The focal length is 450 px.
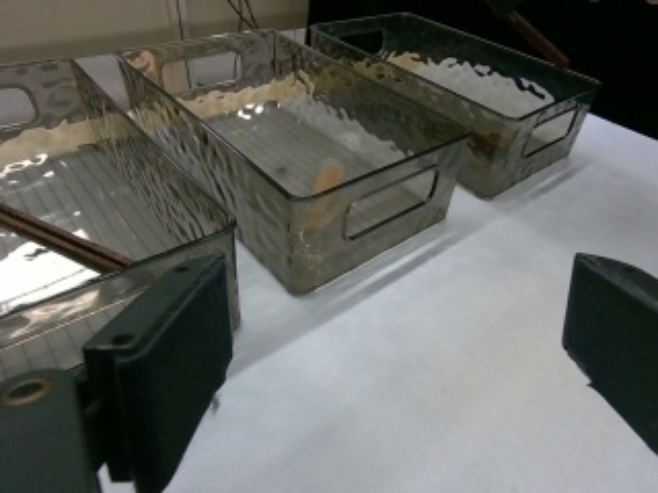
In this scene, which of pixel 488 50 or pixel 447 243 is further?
pixel 488 50

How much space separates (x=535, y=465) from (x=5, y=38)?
2.736ft

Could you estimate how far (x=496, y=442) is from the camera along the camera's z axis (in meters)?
0.21

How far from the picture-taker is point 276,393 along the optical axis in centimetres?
23.2

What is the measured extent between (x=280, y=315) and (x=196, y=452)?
0.291 feet

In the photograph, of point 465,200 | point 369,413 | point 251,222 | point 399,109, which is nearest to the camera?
point 369,413

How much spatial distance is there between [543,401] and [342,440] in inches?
4.42

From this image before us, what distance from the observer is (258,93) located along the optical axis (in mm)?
480

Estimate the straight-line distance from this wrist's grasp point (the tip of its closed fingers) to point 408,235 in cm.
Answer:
21.7

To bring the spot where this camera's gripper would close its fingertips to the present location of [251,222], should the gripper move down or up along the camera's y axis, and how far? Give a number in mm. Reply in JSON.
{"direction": "up", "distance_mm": 22}

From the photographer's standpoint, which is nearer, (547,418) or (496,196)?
(547,418)

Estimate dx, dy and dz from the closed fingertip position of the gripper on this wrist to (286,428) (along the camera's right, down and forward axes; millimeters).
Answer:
(-39, 82, 107)

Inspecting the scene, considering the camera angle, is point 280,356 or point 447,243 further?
point 447,243

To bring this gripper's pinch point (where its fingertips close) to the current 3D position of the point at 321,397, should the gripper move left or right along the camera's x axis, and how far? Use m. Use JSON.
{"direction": "left", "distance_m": 0.022}

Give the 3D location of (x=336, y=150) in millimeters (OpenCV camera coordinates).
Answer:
(8, -90, 422)

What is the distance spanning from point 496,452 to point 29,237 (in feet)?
1.04

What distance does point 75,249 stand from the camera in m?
0.30

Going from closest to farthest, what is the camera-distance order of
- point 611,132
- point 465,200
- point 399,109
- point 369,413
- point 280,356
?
point 369,413 < point 280,356 < point 399,109 < point 465,200 < point 611,132

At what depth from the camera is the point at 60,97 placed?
0.37 meters

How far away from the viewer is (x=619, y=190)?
40.3cm

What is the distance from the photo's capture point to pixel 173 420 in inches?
2.90

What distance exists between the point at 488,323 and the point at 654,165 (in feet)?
1.07

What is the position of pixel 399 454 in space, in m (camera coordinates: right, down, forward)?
(0.034, 0.099, 0.209)

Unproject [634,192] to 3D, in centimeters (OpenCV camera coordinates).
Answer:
(29.2, -5.2, 40.2)

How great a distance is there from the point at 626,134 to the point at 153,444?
0.59m

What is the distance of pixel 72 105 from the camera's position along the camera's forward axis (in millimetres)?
380

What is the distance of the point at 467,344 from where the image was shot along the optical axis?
0.26 meters
